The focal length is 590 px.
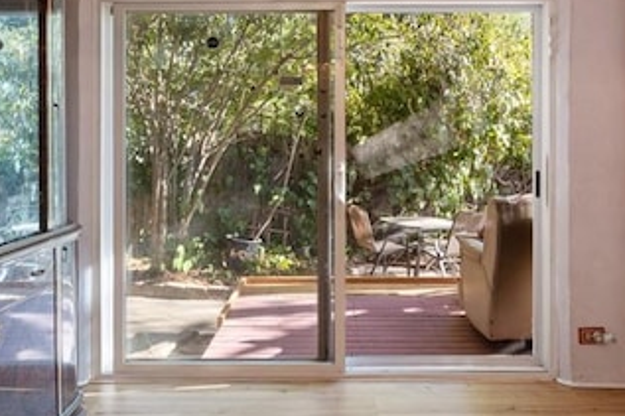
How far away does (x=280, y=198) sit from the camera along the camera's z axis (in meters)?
3.15

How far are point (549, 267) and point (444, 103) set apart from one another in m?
1.35

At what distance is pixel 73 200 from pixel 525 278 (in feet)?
8.38

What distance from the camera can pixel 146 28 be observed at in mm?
3074

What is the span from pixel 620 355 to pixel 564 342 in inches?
10.7

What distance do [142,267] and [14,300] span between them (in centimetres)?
103

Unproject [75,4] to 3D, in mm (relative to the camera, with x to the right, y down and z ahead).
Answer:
(-1190, -1033, 2938)

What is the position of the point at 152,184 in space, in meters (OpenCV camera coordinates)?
(-0.84, -0.14, 3.17)

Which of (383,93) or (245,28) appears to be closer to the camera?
(245,28)

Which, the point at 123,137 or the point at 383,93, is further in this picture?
the point at 383,93

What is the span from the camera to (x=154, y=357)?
10.7 ft

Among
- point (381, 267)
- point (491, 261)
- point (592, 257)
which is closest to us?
point (592, 257)

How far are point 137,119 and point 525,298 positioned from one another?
2450 mm

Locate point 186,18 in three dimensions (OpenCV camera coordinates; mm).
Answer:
(-662, -1006, 3051)

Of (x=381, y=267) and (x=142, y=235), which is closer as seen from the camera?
(x=142, y=235)

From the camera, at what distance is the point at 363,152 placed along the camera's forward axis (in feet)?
13.3

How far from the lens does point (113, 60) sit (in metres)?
3.07

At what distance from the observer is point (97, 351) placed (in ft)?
10.4

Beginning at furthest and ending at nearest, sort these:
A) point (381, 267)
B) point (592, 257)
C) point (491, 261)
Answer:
point (381, 267)
point (491, 261)
point (592, 257)

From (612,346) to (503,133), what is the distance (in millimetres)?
1392

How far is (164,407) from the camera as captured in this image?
289cm

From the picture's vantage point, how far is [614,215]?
290 cm

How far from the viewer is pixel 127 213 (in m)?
3.17
